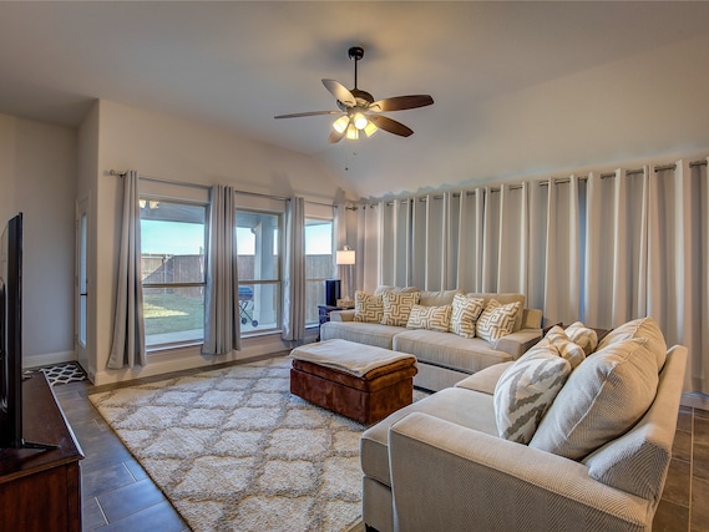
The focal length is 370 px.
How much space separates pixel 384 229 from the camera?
569 centimetres

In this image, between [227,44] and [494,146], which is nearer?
[227,44]

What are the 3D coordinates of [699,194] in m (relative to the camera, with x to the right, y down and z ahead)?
(3.02, -0.62, 3.22)

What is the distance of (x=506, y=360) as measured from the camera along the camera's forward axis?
3238mm

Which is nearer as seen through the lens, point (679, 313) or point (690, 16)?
point (690, 16)

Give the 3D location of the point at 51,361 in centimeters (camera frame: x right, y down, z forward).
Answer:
(-366, 116, 453)

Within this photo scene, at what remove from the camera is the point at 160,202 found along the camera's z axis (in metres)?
4.35

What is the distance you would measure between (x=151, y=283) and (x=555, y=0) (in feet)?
14.5

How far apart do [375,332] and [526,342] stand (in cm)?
154

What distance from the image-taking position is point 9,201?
423cm

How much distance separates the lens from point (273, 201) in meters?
5.16

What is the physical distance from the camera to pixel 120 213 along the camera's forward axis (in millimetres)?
3913

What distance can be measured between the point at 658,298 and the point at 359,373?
2832 millimetres

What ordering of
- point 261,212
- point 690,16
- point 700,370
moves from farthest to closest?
point 261,212, point 700,370, point 690,16

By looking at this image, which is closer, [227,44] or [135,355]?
[227,44]

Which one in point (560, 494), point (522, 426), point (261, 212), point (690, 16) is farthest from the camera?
point (261, 212)

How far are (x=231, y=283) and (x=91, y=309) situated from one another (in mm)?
1424

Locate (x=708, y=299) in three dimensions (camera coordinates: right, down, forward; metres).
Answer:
(3.00, 0.29, 3.11)

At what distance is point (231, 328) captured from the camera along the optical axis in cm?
456

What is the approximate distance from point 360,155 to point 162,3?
3111 millimetres

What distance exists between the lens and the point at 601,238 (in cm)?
375

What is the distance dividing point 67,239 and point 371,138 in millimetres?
4003

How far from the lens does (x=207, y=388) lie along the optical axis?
3640 mm
